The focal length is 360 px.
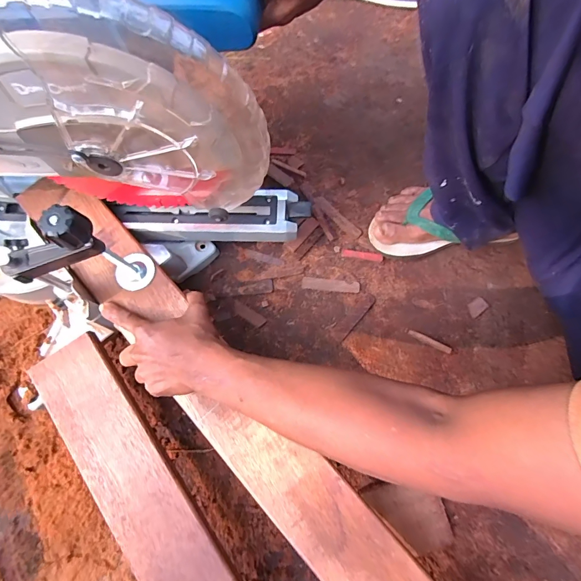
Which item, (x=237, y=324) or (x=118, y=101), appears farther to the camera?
(x=237, y=324)

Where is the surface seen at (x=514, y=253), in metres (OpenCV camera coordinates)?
(0.354, -0.059, 0.575)

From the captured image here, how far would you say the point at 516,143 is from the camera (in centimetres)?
26.6

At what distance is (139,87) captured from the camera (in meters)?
0.290

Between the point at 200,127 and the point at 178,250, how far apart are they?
267 mm

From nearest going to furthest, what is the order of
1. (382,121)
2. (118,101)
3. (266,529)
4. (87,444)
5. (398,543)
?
(118,101), (398,543), (87,444), (266,529), (382,121)

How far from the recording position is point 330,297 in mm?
568

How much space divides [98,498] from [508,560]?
52.3 centimetres

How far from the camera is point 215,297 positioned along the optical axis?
1.840ft

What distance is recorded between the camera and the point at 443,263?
572 mm

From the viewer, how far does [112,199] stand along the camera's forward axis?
0.497 m

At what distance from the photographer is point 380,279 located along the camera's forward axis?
0.575m

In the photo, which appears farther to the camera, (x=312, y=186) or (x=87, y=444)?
(x=312, y=186)

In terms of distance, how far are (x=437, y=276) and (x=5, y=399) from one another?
2.185 feet

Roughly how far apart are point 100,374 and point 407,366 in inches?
16.56

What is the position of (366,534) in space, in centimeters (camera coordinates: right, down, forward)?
(8.2, 26.3, 39.1)

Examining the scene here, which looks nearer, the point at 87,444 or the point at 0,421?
the point at 87,444

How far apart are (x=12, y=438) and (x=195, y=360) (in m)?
0.349

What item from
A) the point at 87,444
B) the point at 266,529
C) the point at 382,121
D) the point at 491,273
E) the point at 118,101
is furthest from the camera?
the point at 382,121

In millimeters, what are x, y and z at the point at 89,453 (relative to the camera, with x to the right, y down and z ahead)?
(-239, 194, 431)

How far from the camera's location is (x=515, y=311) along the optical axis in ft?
1.778

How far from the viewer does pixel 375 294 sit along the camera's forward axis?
0.567 metres

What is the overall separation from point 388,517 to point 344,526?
0.384ft
